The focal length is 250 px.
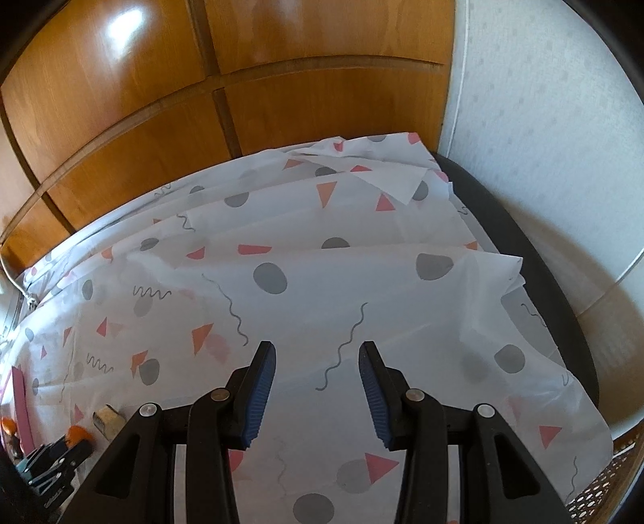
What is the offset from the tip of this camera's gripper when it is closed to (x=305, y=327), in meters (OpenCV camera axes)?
(-0.011, 0.003, 0.083)

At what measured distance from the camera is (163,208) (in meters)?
0.311

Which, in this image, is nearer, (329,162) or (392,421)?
(392,421)

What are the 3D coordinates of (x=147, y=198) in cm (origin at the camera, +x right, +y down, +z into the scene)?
(-27.9, -13.6, 32.2)

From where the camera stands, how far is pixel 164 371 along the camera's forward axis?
19.6cm

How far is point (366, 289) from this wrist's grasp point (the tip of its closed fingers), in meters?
0.084

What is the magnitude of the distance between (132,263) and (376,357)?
0.322 meters

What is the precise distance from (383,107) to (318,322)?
0.359 meters

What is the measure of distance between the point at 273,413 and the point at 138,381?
14.9cm

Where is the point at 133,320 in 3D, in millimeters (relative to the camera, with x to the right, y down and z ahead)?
(-215, 46, 230)

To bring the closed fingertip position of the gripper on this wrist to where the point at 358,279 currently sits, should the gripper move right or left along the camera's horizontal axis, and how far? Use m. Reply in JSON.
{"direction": "right", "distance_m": 0.032}

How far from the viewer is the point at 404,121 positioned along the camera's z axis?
13.91 inches

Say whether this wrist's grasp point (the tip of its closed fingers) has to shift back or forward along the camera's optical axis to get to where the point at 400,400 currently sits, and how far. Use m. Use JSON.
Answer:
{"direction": "back", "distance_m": 0.057}

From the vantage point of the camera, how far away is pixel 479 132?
0.973 feet

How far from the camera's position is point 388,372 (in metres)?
0.089

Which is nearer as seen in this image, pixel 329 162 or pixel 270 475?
pixel 270 475

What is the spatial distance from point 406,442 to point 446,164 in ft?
1.458

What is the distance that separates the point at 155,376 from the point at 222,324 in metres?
0.091

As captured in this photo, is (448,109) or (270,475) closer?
(270,475)

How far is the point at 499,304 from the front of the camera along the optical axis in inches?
8.15

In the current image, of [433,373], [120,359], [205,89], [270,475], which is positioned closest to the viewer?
[270,475]

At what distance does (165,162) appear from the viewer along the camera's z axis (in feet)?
0.996

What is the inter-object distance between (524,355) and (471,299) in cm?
7.0

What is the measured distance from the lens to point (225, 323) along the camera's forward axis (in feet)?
0.729

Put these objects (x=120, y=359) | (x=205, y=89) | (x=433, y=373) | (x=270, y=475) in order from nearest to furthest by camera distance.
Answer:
1. (x=270, y=475)
2. (x=433, y=373)
3. (x=120, y=359)
4. (x=205, y=89)

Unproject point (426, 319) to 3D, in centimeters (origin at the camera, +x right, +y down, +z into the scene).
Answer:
(9.4, 3.2, 19.7)

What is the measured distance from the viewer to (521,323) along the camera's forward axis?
194 mm
